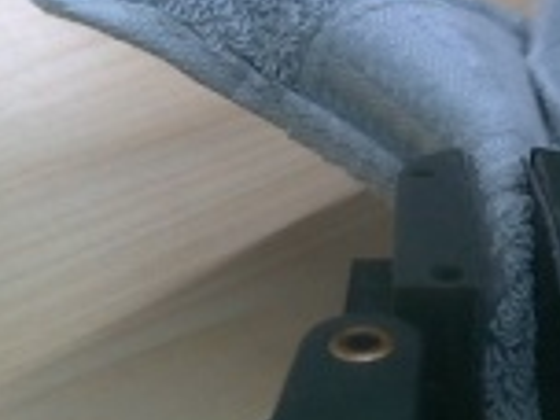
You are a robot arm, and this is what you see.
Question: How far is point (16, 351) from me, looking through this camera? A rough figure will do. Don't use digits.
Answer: nineteen centimetres

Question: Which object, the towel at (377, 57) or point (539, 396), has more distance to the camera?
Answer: the towel at (377, 57)

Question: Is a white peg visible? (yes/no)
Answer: no

